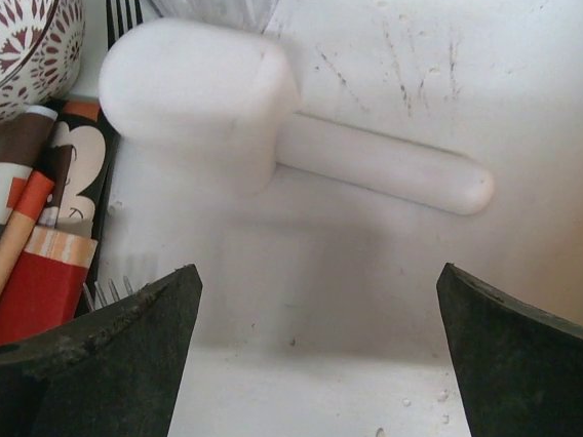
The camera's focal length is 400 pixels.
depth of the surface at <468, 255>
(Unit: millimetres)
about 178 mm

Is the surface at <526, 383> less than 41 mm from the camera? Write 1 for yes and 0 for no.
0

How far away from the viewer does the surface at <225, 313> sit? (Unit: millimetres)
about 185 mm

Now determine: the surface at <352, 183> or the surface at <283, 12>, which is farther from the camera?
the surface at <283, 12>

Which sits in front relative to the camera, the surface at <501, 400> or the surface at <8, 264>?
the surface at <501, 400>

